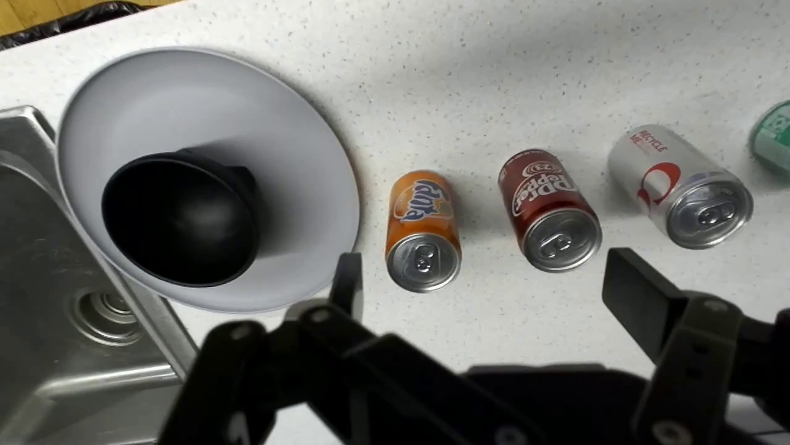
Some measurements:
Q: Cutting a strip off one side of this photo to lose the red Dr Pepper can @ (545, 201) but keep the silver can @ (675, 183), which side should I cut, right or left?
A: left
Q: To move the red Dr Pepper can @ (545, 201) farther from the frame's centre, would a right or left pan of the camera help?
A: left
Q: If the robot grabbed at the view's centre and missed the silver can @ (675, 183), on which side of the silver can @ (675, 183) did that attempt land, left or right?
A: left
